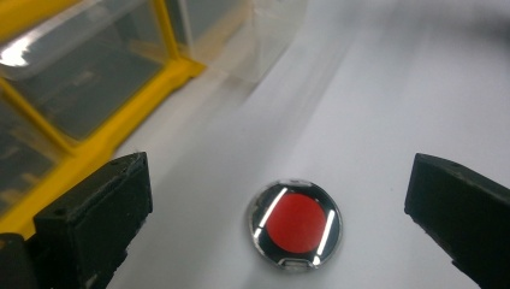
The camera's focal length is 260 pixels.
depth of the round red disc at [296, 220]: 17.6cm
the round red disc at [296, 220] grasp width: 3.6cm
